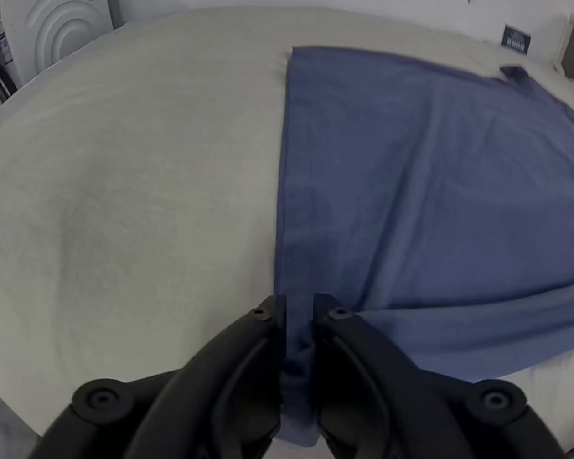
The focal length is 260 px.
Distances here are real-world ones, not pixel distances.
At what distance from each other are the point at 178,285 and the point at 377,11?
1.121 m

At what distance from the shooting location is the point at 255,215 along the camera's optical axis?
172mm

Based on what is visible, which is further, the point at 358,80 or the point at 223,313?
the point at 358,80

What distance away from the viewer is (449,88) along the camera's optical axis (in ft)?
0.885

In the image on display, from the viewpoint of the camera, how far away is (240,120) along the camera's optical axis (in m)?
0.232

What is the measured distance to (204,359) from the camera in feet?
0.227

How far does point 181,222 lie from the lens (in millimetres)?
168

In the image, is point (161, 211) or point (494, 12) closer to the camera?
point (161, 211)

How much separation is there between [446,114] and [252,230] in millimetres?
242

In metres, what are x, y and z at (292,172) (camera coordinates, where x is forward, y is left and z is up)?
(0.193, -0.004, 0.043)

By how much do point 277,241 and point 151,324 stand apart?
0.091 m

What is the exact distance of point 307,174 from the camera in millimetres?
192

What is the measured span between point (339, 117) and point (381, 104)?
60 mm

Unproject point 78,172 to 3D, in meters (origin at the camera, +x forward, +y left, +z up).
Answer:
(0.193, 0.200, 0.044)

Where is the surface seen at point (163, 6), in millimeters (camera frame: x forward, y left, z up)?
(771, 576, 961)

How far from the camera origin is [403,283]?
14.5 cm

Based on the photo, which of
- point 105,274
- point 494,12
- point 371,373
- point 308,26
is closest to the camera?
point 371,373

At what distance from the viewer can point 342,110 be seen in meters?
0.239

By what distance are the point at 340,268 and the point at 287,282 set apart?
32mm

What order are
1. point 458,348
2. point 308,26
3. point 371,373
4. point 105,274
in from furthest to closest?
point 308,26, point 105,274, point 458,348, point 371,373

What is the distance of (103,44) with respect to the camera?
476mm

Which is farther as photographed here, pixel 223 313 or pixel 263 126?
pixel 263 126

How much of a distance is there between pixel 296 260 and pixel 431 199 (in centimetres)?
10.9
